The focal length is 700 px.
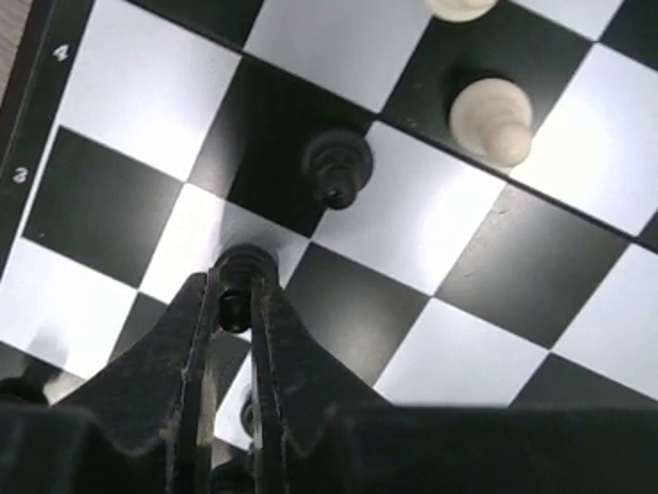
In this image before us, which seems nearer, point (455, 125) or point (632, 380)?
point (455, 125)

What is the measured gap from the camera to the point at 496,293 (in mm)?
166

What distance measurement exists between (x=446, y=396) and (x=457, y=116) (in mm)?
72

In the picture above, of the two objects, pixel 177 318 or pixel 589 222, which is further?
pixel 589 222

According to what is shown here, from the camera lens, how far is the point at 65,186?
0.156 metres

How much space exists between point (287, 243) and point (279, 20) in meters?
0.050

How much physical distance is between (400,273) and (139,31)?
0.079m

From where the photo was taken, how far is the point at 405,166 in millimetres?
154

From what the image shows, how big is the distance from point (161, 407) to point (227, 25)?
0.293 feet

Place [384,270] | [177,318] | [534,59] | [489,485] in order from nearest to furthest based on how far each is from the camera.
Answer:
[489,485], [177,318], [534,59], [384,270]

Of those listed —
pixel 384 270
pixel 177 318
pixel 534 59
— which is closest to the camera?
pixel 177 318

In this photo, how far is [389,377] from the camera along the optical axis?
0.580ft

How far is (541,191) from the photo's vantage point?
0.512 feet

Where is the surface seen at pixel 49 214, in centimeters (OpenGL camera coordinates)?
(-6.6, 0.8, -15.9)

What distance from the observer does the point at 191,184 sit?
0.156 metres

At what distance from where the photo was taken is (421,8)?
14.0 centimetres

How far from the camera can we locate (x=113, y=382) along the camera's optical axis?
3.42 inches

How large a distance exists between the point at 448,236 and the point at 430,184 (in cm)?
1.3

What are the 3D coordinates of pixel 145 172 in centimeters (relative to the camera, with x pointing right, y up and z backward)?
(-4.2, 1.7, -15.5)

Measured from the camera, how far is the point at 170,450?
0.065 meters

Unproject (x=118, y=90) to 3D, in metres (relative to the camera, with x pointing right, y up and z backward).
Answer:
(-0.046, 0.034, -0.147)

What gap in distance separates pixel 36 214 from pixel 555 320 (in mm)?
124

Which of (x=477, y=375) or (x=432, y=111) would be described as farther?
(x=477, y=375)
